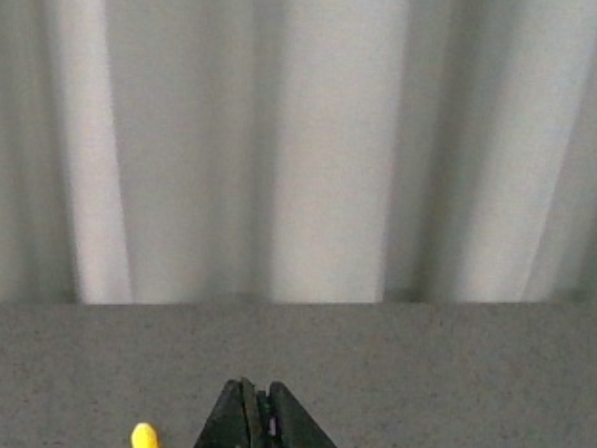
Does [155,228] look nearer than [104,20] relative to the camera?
No

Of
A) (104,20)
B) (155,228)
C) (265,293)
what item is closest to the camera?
(104,20)

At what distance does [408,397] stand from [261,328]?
0.127 metres

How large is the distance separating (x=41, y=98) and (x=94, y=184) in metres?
0.081

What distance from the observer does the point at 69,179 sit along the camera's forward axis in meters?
0.577

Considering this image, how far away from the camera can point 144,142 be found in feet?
1.828

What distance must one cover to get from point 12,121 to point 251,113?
0.187 m

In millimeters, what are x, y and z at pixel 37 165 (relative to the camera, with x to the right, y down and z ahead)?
(-213, -48, 600)

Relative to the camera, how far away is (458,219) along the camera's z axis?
645 mm

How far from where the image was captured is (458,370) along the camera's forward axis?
57.2 cm

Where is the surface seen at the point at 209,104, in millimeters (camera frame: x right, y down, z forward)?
(-68, -90, 572)

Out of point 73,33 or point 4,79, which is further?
point 4,79

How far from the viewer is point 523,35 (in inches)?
21.82

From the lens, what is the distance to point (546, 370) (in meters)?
0.580

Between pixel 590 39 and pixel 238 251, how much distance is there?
306 millimetres

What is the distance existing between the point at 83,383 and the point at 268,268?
19.5 centimetres

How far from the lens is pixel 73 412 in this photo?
1.630ft

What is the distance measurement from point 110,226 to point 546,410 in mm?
338

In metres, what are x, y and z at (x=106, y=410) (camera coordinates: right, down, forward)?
(-0.130, 0.127, 0.502)

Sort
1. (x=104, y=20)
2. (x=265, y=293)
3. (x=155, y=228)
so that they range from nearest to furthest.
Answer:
(x=104, y=20) < (x=155, y=228) < (x=265, y=293)

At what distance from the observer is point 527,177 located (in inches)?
23.50

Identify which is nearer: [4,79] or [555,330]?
[4,79]

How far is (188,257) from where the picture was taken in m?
0.630
